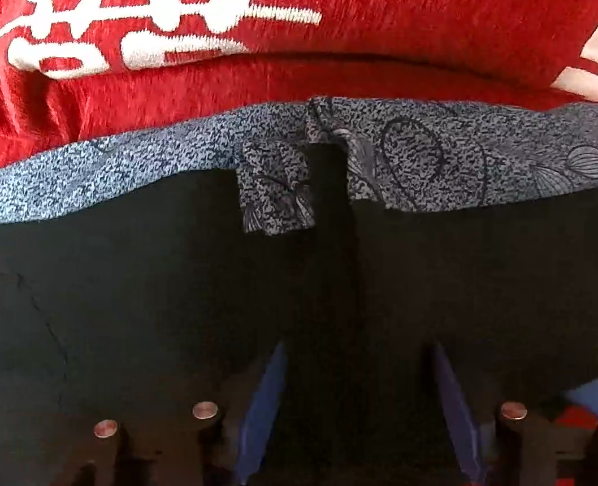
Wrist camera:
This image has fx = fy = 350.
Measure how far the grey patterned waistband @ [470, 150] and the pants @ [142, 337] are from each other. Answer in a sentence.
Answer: The pants @ [142, 337] lies at a distance from the grey patterned waistband @ [470, 150] of about 15.9 centimetres.
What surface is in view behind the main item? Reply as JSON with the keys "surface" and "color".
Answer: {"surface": "soft fabric with pale designs", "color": "red"}
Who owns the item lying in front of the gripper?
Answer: The photo doesn't show who owns it, so I can't tell.
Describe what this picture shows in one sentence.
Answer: A black garment, which looks like pants, with a grey patterned band along its top edge lies on red fabric with pale designs, and blue gripper fingers show at the bottom.
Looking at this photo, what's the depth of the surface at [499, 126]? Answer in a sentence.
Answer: Along the camera's viewing axis, the surface at [499, 126] is 14.2 centimetres out.
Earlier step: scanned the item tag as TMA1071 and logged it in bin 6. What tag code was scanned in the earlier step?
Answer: The scanned tag code was TMA1071.
